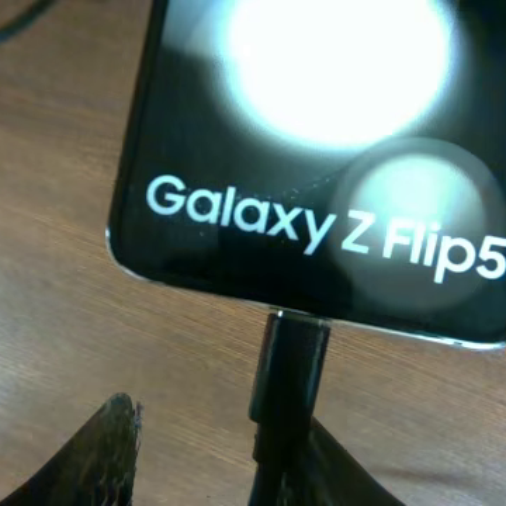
### what's the side-to-side gap from the fingers to the phone near [350, 125]
Tell me briefly.
My estimate is 2.4 cm to the right.

### What forward distance along the tool axis separates the fingertips from the phone near [350, 125]? Tell me briefly.
Estimated 0.7 cm.

### How far above or below the gripper's pointing line does the phone near [350, 125] sit in the in-hand camera? Tell me briefly.
A correction of 5.9 cm up.

